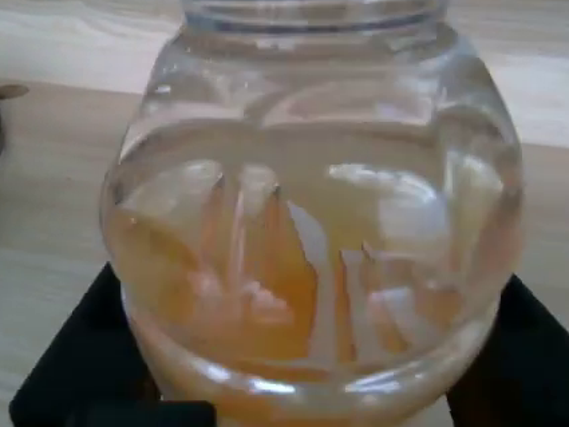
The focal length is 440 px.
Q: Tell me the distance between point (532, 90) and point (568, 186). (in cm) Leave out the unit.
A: 9.9
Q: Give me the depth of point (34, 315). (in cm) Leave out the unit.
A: 25.4
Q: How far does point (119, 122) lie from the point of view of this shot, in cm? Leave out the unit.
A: 46.3
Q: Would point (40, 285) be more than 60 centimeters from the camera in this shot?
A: No.
